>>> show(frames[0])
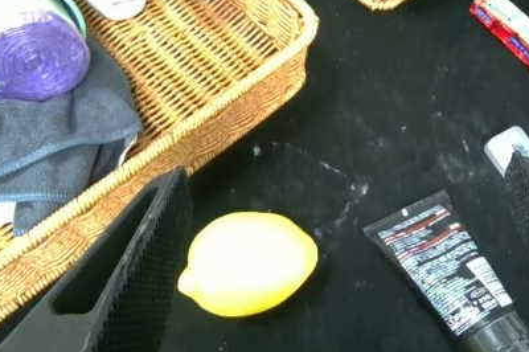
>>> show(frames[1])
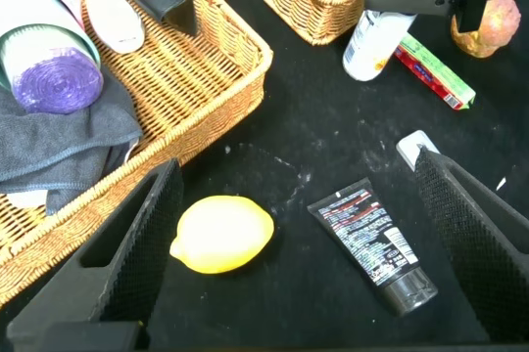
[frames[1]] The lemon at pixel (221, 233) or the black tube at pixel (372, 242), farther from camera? The black tube
